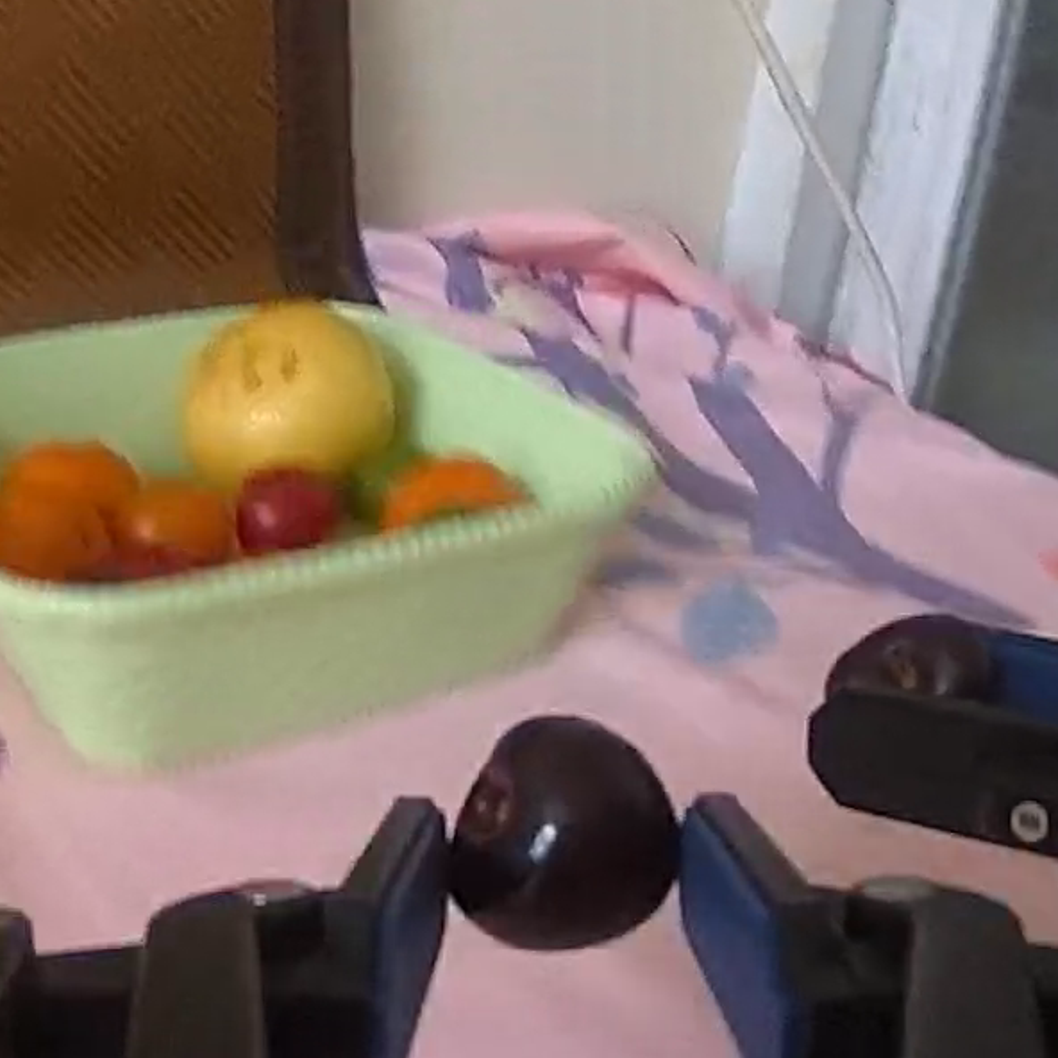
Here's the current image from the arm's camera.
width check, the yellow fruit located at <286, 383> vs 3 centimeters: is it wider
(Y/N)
Y
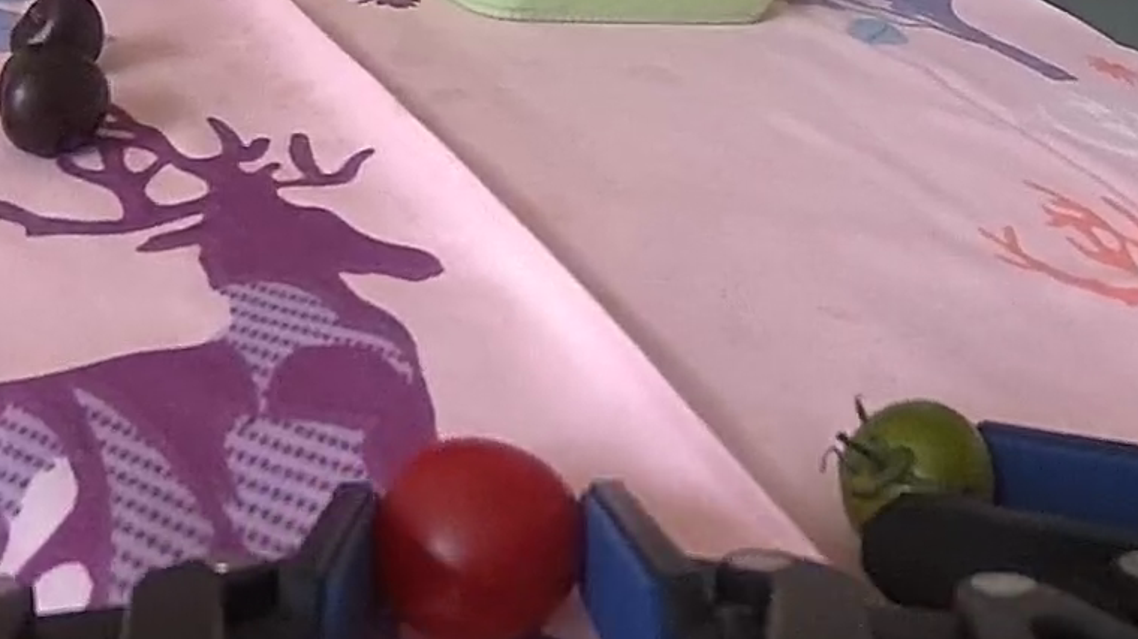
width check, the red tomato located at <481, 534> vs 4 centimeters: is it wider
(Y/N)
N
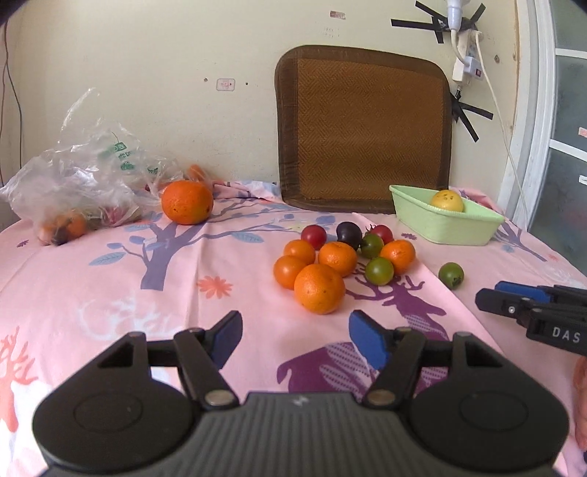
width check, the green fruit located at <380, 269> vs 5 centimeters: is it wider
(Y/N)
N
